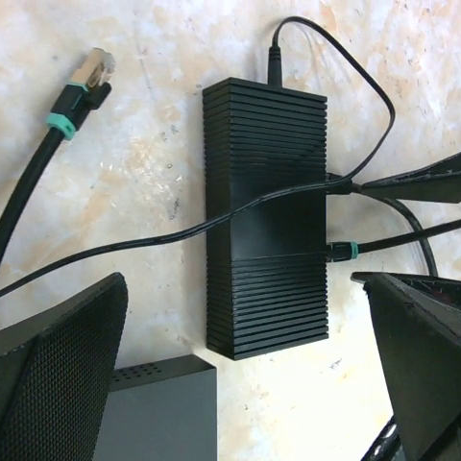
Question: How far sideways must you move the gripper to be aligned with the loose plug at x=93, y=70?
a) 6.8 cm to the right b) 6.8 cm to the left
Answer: b)

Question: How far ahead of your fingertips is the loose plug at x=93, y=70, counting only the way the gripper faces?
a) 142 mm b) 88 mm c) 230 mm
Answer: b)

